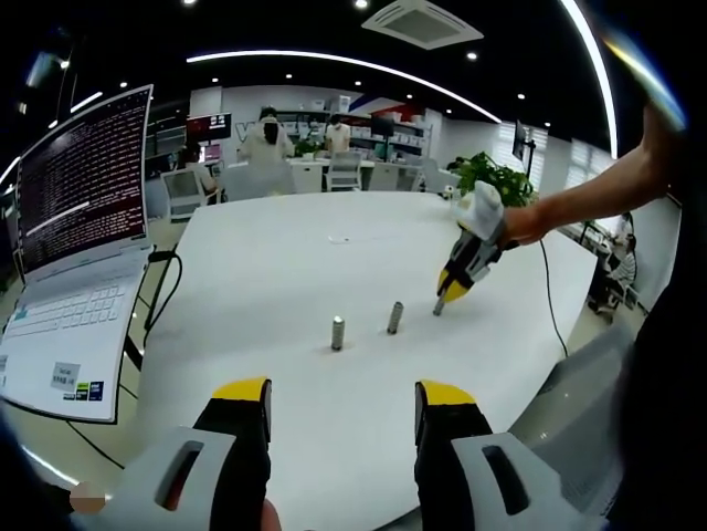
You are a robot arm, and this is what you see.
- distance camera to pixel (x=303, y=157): 3.36 meters
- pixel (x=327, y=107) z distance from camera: 4.84 meters
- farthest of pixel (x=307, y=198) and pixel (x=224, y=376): Pixel (x=307, y=198)
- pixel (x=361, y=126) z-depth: 5.02 meters
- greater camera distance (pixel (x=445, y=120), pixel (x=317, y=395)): Pixel (x=445, y=120)
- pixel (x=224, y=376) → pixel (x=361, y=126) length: 6.17 meters
